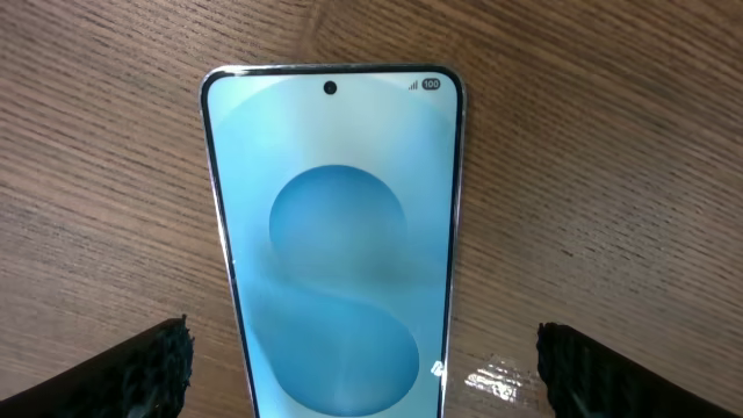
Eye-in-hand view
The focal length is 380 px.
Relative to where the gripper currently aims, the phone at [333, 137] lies 1.0 centimeters to the left and 4.4 centimeters up.
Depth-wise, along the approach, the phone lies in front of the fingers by 3.1 centimeters.
